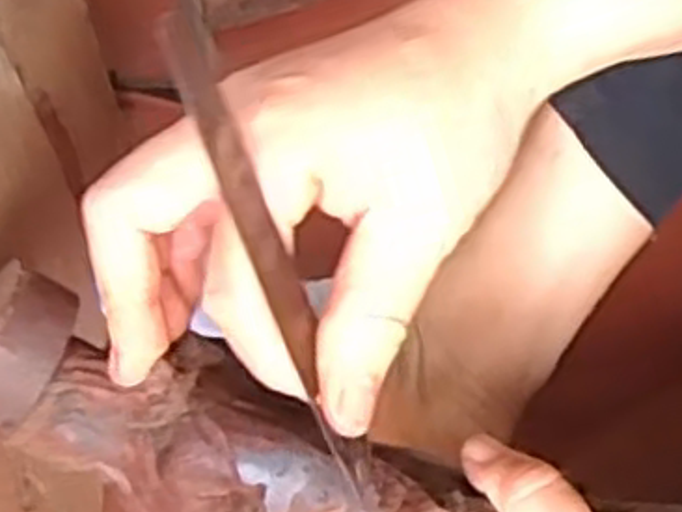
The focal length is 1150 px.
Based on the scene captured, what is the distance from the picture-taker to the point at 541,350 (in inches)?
20.11

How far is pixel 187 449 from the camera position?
1.028 ft

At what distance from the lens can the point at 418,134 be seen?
29.0 cm

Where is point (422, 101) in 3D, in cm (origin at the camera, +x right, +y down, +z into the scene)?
(2.0, -3.9, 28.8)

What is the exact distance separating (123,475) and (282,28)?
401 millimetres

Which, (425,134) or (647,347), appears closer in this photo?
(425,134)

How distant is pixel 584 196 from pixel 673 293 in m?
0.141

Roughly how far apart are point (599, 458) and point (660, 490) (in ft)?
0.107

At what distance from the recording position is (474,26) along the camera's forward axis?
294 mm

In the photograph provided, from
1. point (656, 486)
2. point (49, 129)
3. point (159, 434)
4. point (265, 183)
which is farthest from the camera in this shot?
point (656, 486)

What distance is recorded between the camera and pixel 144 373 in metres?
0.311

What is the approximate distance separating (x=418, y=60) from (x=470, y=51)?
14mm

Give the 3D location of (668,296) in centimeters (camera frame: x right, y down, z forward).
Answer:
(17.3, 2.2, 60.7)

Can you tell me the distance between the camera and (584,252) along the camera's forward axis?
50.4 cm

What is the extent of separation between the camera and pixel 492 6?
0.298 metres

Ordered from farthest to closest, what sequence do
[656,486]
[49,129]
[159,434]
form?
[656,486] → [49,129] → [159,434]

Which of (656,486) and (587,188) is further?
(656,486)

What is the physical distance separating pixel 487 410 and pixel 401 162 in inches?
9.45

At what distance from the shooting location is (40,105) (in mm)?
467

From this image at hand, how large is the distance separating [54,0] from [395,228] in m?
0.249

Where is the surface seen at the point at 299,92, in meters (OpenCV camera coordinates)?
(-0.010, -0.041, 0.285)

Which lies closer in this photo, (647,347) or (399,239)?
(399,239)

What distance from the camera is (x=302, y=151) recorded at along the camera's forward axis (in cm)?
28.3
